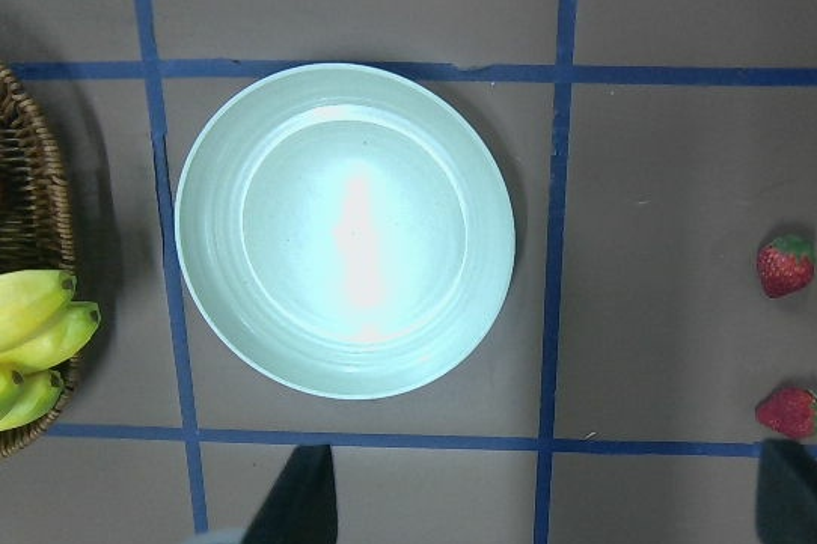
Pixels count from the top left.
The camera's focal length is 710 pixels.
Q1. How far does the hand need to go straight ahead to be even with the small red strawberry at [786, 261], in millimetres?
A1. 254 millimetres

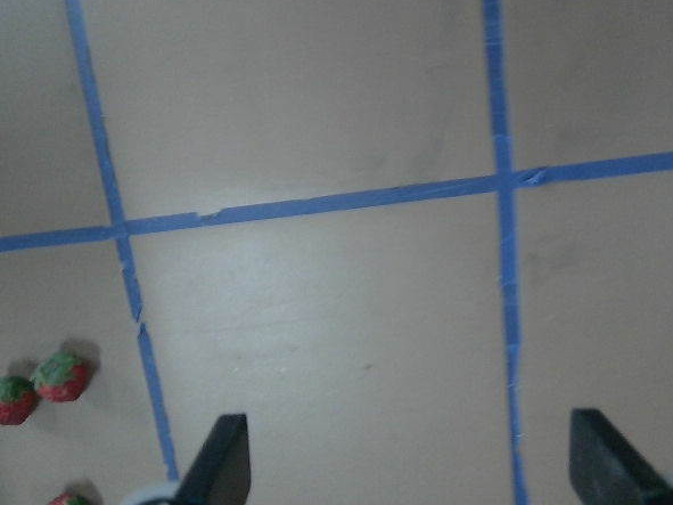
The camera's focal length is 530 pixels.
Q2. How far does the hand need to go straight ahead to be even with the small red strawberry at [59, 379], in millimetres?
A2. 259 millimetres

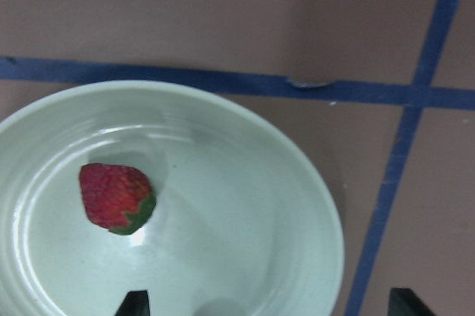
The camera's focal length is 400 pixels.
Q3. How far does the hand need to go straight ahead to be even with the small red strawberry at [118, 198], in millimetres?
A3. 26 millimetres

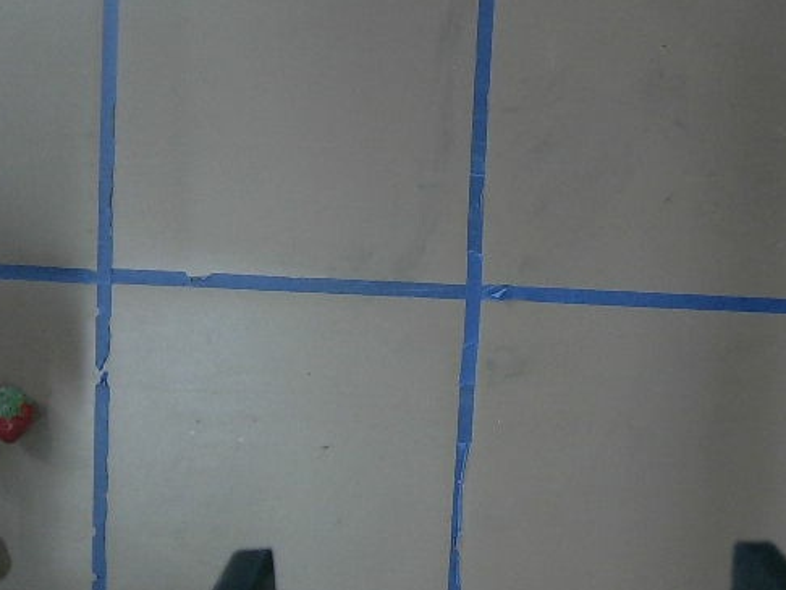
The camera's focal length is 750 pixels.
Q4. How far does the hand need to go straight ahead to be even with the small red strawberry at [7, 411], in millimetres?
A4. 315 millimetres

